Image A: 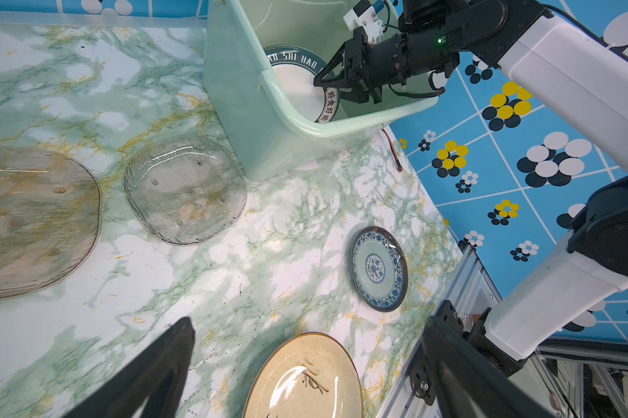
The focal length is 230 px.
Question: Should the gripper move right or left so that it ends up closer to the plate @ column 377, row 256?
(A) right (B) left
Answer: (A)

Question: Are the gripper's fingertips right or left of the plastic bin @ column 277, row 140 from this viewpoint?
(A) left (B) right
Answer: (B)

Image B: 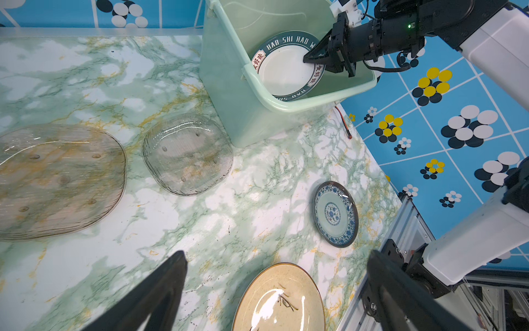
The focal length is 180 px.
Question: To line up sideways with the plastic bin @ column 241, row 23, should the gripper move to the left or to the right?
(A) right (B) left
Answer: (B)

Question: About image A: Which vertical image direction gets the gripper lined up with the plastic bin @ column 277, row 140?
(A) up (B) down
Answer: (A)

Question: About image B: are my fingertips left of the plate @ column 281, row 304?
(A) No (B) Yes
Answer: (B)

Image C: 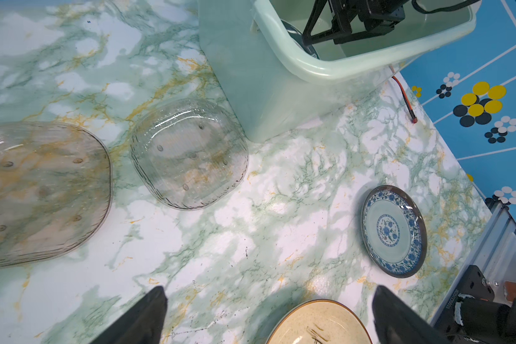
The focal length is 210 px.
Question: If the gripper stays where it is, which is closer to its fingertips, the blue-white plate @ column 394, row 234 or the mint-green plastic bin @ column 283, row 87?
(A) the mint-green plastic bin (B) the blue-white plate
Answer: (A)

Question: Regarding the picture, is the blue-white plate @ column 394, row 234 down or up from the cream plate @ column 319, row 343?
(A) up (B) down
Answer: (A)

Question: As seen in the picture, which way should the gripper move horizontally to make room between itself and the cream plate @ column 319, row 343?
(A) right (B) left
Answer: (B)

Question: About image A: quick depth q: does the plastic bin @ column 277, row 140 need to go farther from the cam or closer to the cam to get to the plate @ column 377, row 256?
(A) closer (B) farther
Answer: (B)

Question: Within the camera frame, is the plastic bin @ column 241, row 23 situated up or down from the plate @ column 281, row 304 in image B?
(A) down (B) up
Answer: (B)

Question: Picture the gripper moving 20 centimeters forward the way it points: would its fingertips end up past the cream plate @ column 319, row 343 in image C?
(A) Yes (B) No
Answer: (A)

